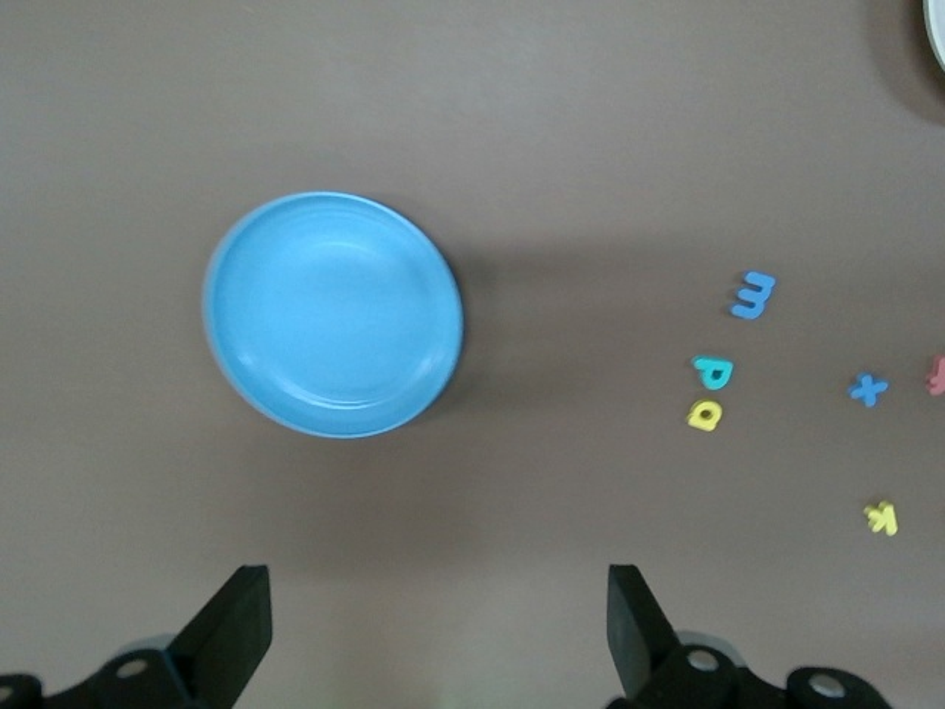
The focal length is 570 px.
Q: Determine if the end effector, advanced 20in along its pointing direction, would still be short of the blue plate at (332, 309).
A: no
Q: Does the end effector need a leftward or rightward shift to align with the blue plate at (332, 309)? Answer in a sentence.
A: Horizontally, the blue plate at (332, 309) is offset from the gripper to the left.
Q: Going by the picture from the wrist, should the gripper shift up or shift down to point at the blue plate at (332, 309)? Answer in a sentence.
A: To be aimed dead at the blue plate at (332, 309), I should move in my camera view up.
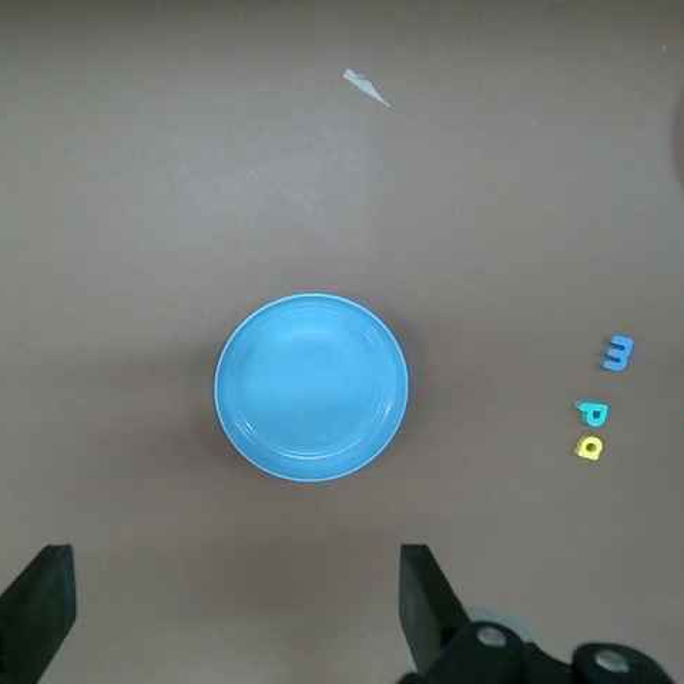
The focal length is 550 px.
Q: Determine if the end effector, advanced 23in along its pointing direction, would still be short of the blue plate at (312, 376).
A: no
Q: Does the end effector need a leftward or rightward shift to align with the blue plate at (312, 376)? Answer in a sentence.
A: Horizontally, the blue plate at (312, 376) is offset from the gripper to the right.
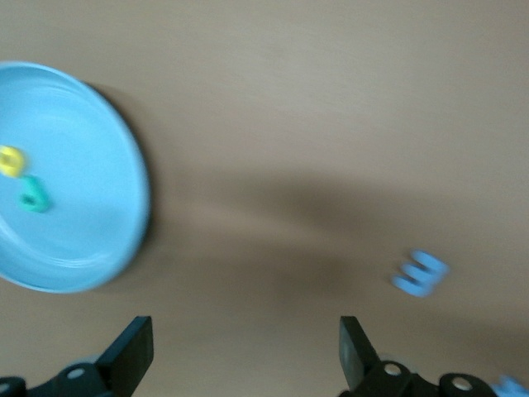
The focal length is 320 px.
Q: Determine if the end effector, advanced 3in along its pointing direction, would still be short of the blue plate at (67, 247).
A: yes
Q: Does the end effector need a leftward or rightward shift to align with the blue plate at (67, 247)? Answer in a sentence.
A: Horizontally, the blue plate at (67, 247) is offset from the gripper to the left.
